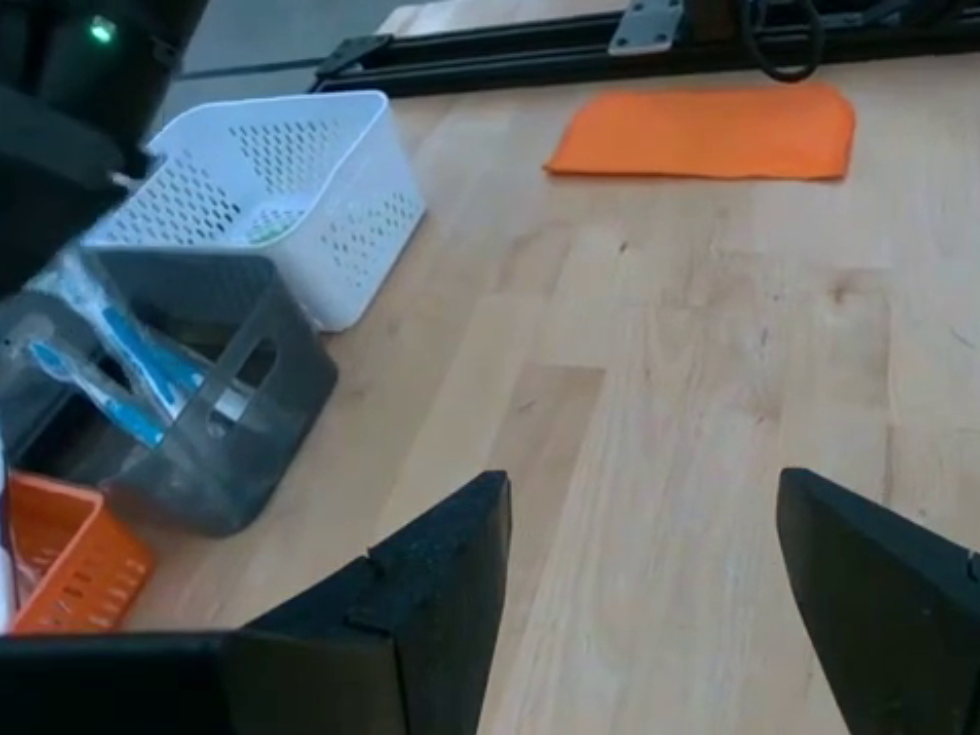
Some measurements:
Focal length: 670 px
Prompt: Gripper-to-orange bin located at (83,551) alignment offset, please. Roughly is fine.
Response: It needs 0.24 meters left and 0.13 meters down.

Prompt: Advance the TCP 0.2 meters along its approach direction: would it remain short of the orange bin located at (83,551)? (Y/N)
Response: N

